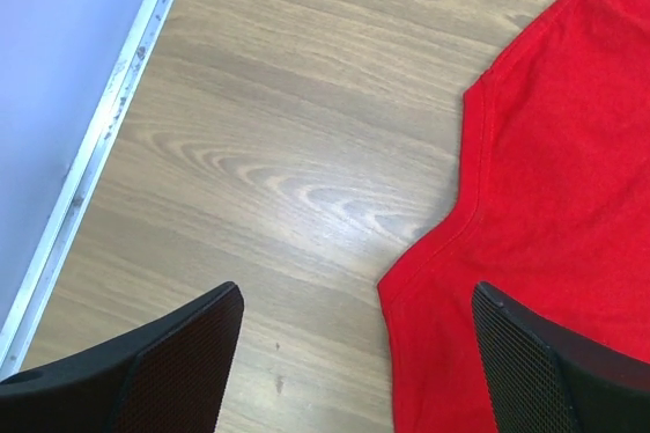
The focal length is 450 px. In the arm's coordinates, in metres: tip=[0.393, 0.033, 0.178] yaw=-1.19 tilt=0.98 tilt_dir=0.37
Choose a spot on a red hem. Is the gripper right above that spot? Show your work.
Red hem: at (463, 220)
Going straight down, the gripper lands at: (361, 282)
Gap right in the picture ≈ 0.071 m
Gap up in the picture ≈ 0.042 m
Picture right, in the arm's axes = (cos(yaw), sin(yaw)) = (cos(-1.19), sin(-1.19)) = (0.372, -0.928)
Picture up, in the arm's axes = (-sin(yaw), cos(yaw)) = (0.928, 0.372)
Move = gap right * picture right + gap up * picture up = 0.071 * (0.372, -0.928) + 0.042 * (0.928, 0.372) = (0.065, -0.050) m
Target = tip + move = (0.393, 0.033) + (0.065, -0.050) = (0.458, -0.017) m
Distance to move = sqrt(0.065^2 + (-0.050)^2) = 0.082 m
Lined up (within 0.02 m)? 0.082 >= 0.02, so no
